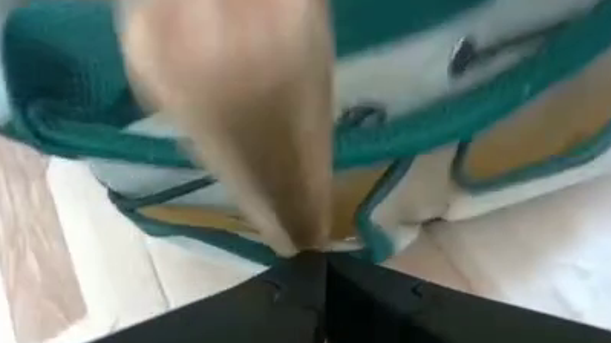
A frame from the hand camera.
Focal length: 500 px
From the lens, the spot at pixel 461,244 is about 20 centimeters away.
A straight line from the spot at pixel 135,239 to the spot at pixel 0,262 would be 9 centimeters long.
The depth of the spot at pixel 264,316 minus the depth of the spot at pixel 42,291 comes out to -20 centimeters.
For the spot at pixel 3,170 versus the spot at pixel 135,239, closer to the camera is the spot at pixel 135,239.
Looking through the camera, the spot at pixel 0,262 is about 27 centimeters away.
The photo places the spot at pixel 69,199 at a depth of 27 centimeters.
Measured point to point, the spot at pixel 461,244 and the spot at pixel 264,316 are 16 centimeters apart.
